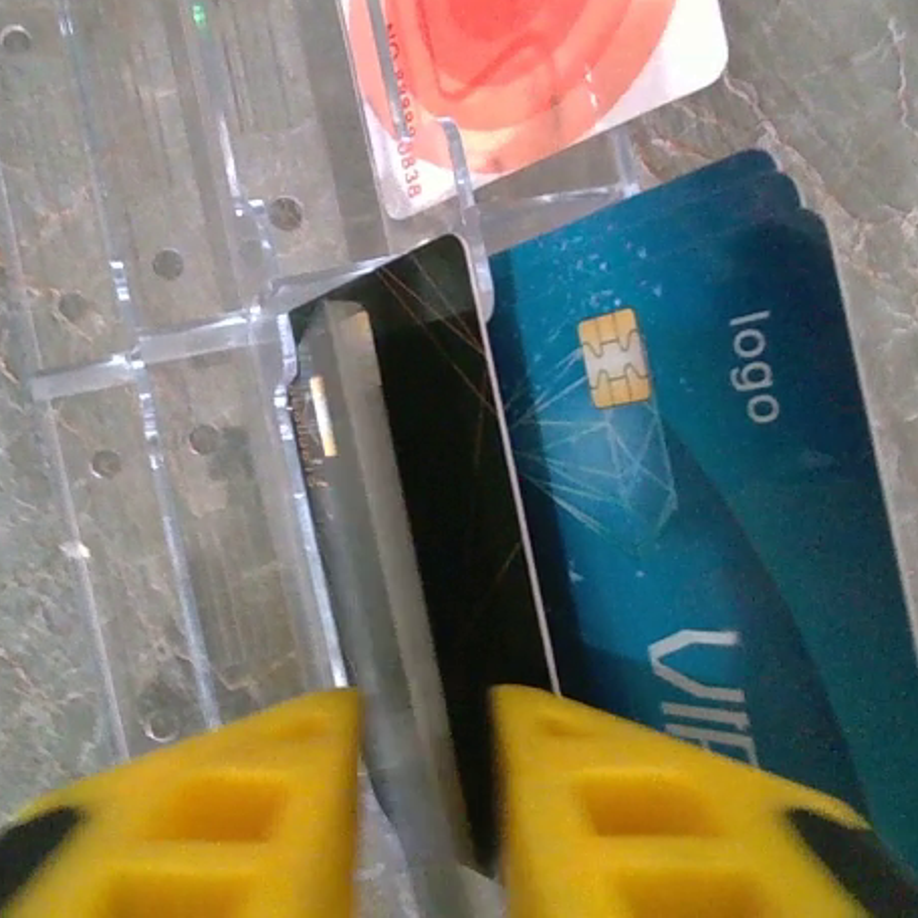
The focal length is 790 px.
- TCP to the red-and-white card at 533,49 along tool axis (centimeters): 4.3
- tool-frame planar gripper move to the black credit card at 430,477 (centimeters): left by 0.0; up by 2.0
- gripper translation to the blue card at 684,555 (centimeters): right by 2.8; up by 2.1; forward by 0.5
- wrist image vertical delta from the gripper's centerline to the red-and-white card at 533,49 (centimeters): up by 7.2
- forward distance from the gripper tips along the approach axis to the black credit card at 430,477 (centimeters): 2.4
